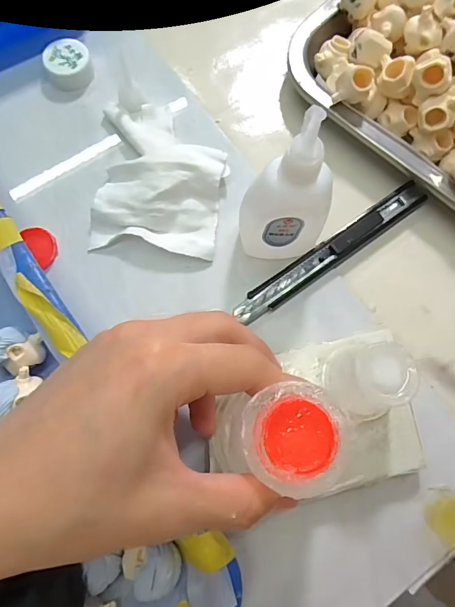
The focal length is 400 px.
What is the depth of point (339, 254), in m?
0.223
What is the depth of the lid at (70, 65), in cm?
25.7
